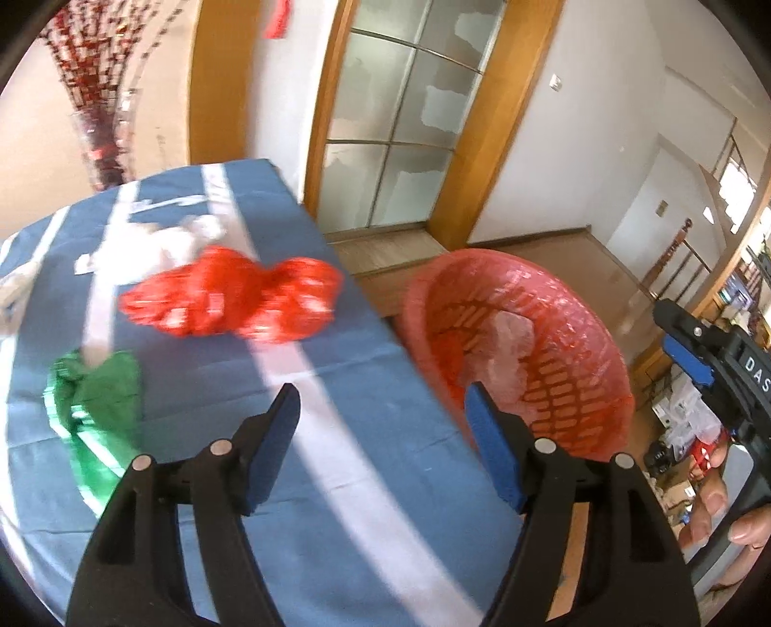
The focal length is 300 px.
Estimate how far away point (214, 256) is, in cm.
15.8
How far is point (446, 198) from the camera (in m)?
1.596
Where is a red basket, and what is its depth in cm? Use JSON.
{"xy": [579, 392], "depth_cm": 31.1}
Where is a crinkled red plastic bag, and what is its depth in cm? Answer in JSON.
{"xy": [301, 290], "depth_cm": 16.7}
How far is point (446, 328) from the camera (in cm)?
39.6
